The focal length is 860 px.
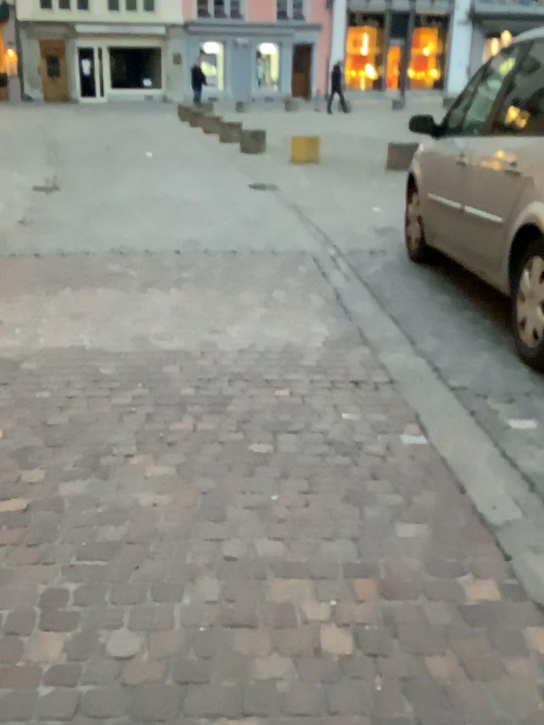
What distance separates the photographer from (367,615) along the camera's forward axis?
7.32 feet

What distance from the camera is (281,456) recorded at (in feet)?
10.5

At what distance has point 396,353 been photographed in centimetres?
442

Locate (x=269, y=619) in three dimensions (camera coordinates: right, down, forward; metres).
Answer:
(-0.01, 0.66, 2.19)

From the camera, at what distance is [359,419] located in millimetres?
3552

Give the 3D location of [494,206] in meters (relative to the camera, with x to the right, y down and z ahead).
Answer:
(1.16, -0.81, 4.60)

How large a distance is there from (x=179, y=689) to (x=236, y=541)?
694mm

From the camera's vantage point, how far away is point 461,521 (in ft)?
9.12

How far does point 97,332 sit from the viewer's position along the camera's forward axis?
465 cm

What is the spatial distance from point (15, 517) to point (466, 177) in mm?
3247

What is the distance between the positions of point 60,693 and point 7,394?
82.7 inches

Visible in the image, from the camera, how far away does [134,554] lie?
248 cm

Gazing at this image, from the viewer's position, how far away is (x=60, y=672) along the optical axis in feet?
6.42

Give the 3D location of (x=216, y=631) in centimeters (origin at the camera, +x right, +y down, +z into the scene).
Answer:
(-14, 68, 213)

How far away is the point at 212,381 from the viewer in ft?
12.9
